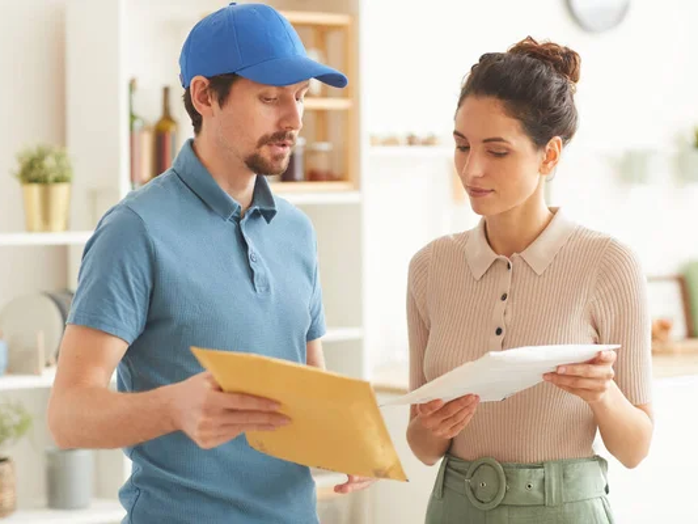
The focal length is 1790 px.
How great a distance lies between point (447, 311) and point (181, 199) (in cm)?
66

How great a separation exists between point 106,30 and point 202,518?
2938 mm

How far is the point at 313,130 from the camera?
20.3ft

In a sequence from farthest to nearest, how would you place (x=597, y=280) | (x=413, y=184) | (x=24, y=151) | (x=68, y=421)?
(x=413, y=184) → (x=24, y=151) → (x=597, y=280) → (x=68, y=421)

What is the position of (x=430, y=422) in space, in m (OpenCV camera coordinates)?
(0.13, 0.26, 2.93)

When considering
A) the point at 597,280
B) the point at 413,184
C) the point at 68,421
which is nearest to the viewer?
the point at 68,421

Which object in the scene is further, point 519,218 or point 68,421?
point 519,218

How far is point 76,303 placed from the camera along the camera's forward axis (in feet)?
8.70

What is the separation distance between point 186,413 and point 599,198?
5.15 m

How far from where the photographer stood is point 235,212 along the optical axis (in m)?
2.88

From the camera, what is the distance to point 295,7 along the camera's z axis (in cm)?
636

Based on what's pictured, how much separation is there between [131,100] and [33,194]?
0.62m

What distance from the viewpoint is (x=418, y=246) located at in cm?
676

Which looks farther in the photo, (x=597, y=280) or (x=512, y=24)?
(x=512, y=24)

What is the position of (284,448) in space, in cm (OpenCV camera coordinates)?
(-9, 26, 252)

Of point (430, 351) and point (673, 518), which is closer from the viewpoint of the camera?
point (430, 351)

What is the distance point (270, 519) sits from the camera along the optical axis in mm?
2798

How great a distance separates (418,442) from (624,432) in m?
0.42

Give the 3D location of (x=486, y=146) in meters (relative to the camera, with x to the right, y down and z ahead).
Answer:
(0.24, -0.20, 3.16)

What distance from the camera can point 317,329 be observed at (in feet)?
10.3

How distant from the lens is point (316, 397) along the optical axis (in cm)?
230

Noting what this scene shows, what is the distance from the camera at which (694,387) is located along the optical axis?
625 centimetres

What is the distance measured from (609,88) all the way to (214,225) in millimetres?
4780
